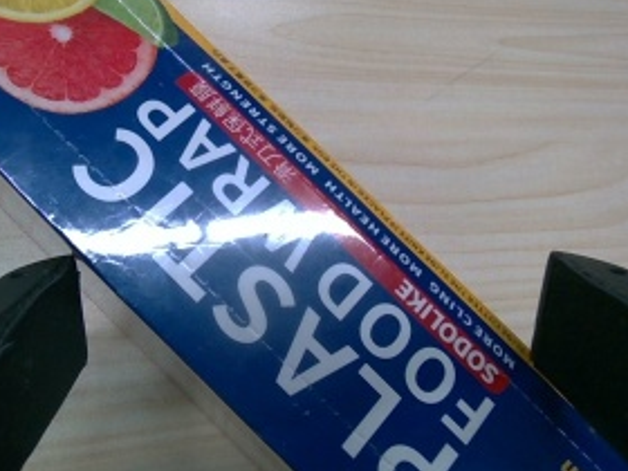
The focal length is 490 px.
More than 50 cm between the camera and the surface at (546,111)? (yes/no) Answer: no
Report the point-to-point distance between the surface at (276,301) and the surface at (140,454). Answer: 6.6 cm
what is distance of the surface at (276,301) to the camera Answer: 8.6 cm
For the surface at (561,404) and the surface at (442,12), whose distance to the camera is larger? Answer: the surface at (442,12)
